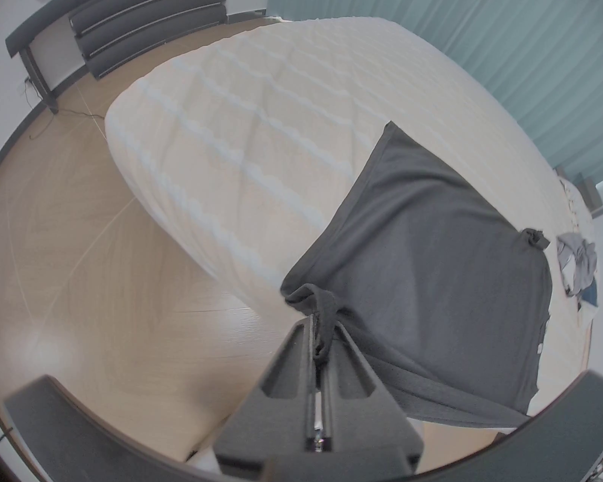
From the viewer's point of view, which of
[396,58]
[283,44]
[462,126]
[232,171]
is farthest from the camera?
[396,58]

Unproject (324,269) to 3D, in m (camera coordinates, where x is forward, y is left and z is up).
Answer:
(0.186, -0.022, -0.028)

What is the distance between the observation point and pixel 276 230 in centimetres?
19.9

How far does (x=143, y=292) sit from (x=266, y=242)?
58.7 cm

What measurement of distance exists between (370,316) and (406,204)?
0.144m

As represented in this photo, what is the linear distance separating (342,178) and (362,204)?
0.134 ft

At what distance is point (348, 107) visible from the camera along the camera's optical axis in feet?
0.878

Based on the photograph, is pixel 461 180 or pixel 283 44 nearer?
pixel 461 180

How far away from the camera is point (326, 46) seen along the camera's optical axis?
33.0cm

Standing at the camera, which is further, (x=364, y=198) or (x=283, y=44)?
(x=283, y=44)

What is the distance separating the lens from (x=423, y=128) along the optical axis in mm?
300

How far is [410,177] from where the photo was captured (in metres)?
0.237

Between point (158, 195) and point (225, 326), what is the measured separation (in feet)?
1.492

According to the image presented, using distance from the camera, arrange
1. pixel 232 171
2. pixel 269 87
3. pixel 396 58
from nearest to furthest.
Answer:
pixel 232 171
pixel 269 87
pixel 396 58

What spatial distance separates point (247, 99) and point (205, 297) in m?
0.531

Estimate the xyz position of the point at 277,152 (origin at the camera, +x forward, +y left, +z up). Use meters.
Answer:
(0.220, 0.030, 0.105)

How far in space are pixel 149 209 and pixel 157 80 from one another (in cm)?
21.1

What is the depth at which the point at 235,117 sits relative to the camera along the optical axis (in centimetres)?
22.3

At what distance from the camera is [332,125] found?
0.248 meters

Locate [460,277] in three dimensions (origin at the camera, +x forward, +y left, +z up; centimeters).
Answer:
(20.4, -20.2, -5.1)

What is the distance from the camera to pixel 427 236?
0.708 ft

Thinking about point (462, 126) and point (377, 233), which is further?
point (462, 126)

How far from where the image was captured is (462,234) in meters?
0.224
